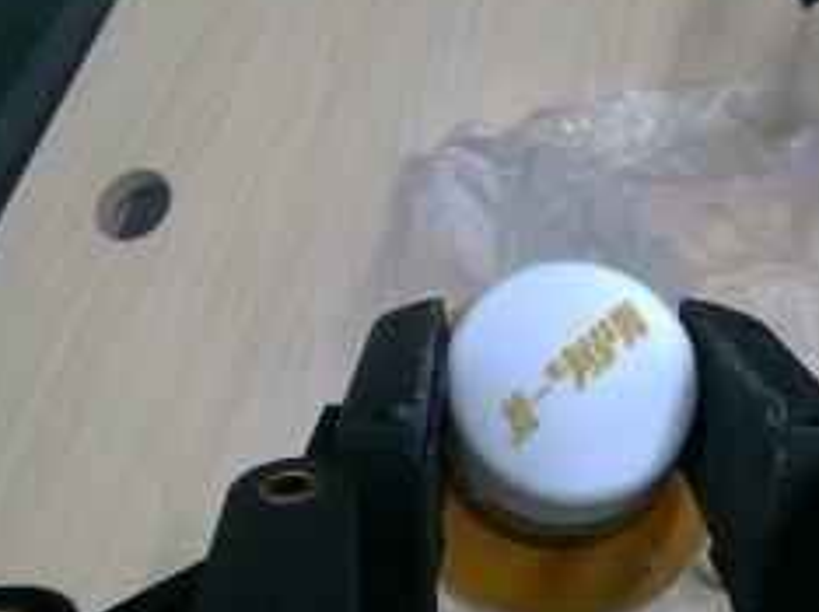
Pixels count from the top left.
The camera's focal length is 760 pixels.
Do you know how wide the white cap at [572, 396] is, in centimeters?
approximately 3.0 centimeters
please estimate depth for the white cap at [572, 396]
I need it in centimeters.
approximately 9.2 centimeters
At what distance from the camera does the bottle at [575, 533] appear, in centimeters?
approximately 9.6 centimeters
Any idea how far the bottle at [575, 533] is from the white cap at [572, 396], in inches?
approximately 0.7 inches
